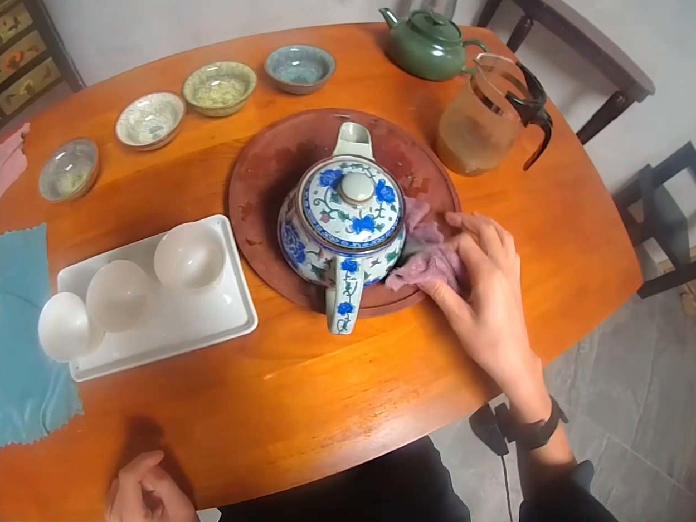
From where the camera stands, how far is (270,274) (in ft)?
1.020

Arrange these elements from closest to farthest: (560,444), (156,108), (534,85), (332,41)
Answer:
1. (560,444)
2. (534,85)
3. (156,108)
4. (332,41)

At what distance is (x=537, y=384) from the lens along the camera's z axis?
0.272 m

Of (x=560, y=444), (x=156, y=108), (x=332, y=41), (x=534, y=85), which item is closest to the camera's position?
(x=560, y=444)

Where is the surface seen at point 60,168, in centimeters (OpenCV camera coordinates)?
(-34.1, -12.1, 29.5)

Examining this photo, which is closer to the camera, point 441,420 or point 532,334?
point 441,420

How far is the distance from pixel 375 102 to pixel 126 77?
40.3 cm

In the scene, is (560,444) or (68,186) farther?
(68,186)

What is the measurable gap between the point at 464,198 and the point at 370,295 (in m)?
0.189

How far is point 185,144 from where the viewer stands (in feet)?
1.182

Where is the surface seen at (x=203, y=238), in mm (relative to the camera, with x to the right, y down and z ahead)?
(-133, -22, 297)

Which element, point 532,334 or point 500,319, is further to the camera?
point 532,334

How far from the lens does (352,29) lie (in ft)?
1.575

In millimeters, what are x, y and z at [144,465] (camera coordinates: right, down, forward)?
(-161, 168, 206)

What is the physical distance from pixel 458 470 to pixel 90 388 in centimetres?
114.2

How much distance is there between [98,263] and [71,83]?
0.979 m

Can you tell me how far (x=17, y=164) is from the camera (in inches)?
11.67

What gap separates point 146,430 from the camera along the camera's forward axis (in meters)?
0.255

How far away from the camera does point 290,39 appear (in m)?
0.442

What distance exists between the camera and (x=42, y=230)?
28.8 centimetres

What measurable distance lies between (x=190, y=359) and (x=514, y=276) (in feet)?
1.039

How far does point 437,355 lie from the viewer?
1.102 feet

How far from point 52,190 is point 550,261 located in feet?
2.037
